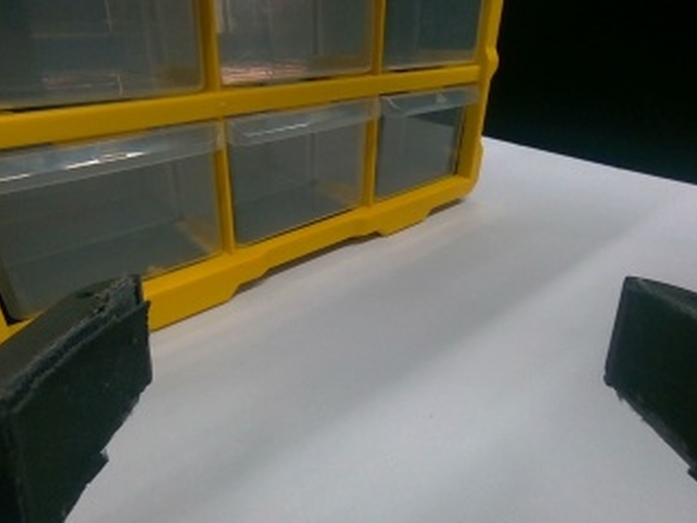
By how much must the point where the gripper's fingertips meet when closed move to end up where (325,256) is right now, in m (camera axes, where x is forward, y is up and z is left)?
(0.233, 0.012, 0.023)

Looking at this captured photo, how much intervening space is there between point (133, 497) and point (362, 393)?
0.107m

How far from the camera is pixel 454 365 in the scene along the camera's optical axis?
251mm

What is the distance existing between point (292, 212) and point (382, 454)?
17.4 centimetres

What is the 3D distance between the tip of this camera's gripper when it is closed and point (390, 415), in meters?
0.124

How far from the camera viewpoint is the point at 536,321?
28.8 cm

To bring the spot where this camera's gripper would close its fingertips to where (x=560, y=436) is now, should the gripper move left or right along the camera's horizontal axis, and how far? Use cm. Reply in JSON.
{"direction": "right", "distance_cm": 8.9}

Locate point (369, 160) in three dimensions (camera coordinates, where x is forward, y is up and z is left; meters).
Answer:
(0.346, 0.074, -0.015)

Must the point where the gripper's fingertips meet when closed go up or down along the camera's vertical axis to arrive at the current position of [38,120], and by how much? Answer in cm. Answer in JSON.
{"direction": "up", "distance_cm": 6.6}

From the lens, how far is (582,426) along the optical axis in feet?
0.720

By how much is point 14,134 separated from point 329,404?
0.178 meters

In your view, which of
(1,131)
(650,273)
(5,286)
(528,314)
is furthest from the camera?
(650,273)

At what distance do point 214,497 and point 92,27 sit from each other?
0.201m

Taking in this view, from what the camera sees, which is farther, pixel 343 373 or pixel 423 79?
pixel 423 79

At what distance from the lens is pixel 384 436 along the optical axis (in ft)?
0.684

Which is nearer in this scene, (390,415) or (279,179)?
(390,415)

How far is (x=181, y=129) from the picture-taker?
23.3 centimetres

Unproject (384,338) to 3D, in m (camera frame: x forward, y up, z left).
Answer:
(0.267, -0.043, -0.020)

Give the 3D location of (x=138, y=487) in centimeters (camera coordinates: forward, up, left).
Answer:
(18.1, -8.8, 8.2)

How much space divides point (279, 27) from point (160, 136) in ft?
0.307

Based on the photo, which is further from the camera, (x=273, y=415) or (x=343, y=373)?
(x=343, y=373)

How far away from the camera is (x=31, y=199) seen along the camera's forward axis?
0.207 meters

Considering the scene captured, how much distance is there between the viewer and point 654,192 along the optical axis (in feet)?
1.607

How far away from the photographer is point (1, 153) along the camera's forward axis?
0.186 meters

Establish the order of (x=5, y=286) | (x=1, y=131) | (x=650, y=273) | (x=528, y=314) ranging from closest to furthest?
(x=1, y=131), (x=5, y=286), (x=528, y=314), (x=650, y=273)

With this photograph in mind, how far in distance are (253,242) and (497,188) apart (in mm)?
286

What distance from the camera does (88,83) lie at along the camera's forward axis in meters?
0.205
